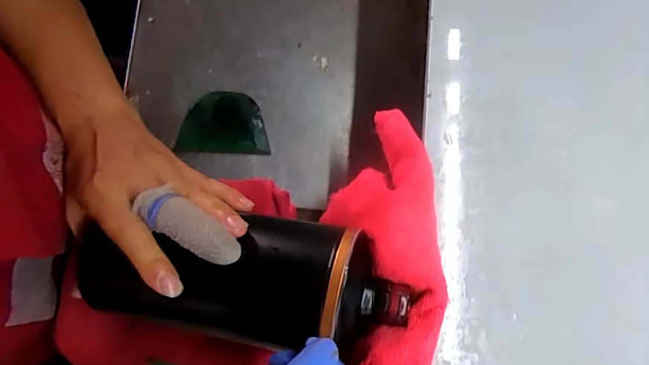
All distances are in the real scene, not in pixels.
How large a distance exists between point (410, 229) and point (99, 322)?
9.55 inches

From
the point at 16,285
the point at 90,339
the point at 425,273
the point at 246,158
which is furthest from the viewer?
the point at 246,158

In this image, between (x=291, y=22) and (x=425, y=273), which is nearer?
(x=425, y=273)

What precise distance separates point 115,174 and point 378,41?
0.28 meters

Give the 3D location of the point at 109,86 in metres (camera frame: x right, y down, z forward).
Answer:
(-0.157, -0.070, 0.329)

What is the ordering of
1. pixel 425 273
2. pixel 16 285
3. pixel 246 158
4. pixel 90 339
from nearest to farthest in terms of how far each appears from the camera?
pixel 425 273 < pixel 16 285 < pixel 90 339 < pixel 246 158

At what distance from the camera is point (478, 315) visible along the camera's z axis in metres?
0.28

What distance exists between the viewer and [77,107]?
313 millimetres

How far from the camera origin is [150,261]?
0.820 ft

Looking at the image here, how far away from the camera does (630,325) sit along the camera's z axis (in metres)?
0.28

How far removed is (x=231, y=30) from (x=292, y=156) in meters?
0.14

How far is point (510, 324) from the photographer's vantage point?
0.28 m

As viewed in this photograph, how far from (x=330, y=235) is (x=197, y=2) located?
28.8cm

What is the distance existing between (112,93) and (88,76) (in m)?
0.02

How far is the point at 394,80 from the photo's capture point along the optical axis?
429 mm

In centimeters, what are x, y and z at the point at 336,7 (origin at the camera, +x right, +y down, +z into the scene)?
(1.2, -17.3, 44.4)

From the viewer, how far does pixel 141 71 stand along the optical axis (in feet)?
1.36

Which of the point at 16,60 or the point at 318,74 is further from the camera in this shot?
the point at 318,74

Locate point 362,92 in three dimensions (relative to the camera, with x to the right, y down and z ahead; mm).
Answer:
(37, -85, 428)

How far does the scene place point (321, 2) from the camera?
443 mm

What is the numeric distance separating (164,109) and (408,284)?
0.912 feet

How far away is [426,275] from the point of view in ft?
0.84

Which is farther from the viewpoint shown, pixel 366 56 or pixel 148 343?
pixel 366 56
